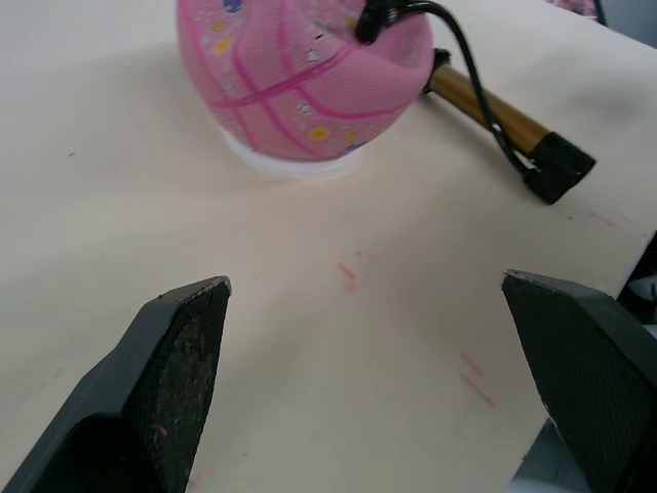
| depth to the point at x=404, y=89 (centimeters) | 24 |
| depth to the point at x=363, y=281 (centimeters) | 25 |
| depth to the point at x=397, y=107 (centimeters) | 24 |
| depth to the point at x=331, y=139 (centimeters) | 24 |
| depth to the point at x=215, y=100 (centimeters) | 24 |
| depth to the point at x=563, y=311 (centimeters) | 8 |
